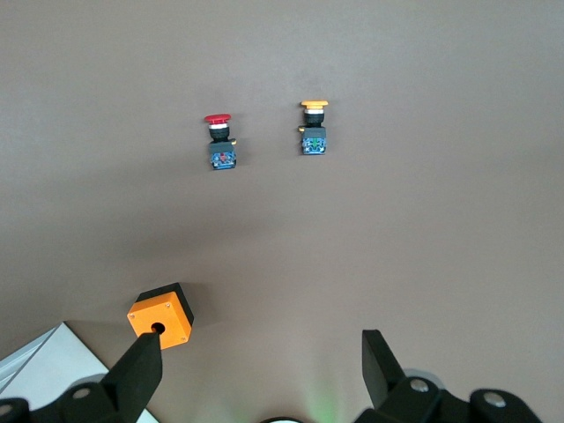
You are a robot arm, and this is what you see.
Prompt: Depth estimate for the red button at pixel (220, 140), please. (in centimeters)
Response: About 49.0 cm.

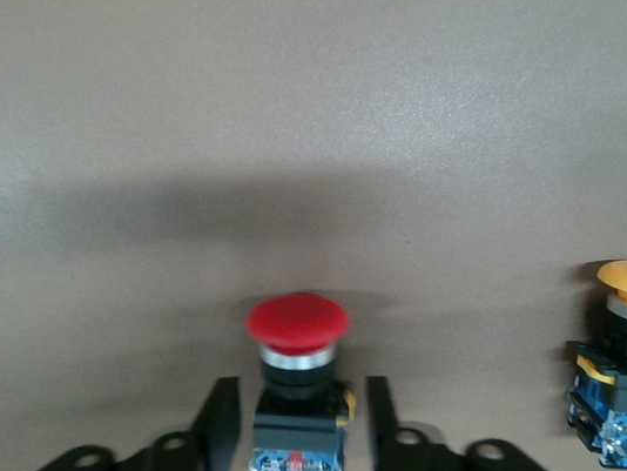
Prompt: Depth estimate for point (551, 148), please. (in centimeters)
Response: About 17.4 cm.

